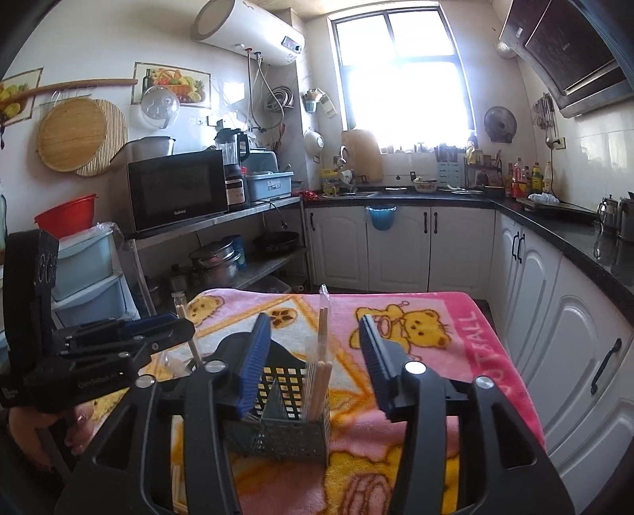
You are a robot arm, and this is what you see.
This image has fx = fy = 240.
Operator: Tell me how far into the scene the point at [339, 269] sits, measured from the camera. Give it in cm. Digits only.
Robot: 170.5
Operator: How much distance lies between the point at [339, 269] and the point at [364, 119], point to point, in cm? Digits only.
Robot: 133.8
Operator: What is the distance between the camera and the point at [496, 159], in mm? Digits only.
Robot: 1306
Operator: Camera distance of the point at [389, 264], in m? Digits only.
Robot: 1.517
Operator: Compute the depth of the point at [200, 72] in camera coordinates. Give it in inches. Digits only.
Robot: 43.3
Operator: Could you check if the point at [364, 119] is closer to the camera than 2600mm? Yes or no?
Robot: Yes.
